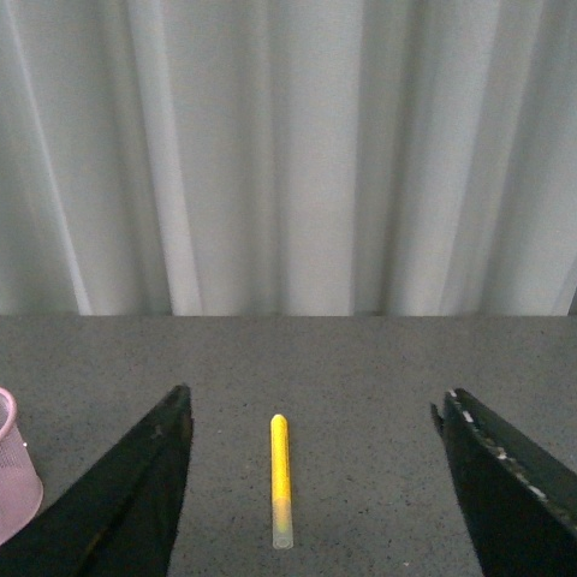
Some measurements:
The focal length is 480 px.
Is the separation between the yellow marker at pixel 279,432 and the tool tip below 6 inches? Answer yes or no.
No.
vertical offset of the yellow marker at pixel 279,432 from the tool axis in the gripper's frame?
Down: 10.3 inches.
